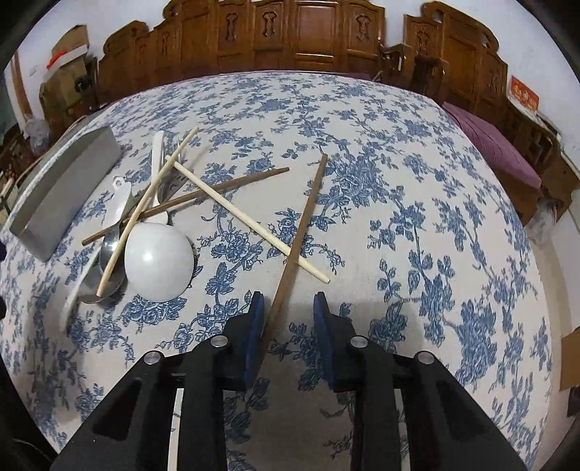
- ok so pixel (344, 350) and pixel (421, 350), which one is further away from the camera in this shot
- Pixel (421, 350)
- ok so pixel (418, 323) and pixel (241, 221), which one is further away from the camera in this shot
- Pixel (241, 221)
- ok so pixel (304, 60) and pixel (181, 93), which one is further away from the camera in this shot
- Pixel (304, 60)
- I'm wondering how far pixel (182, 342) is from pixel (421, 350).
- Approx. 14.6 centimeters
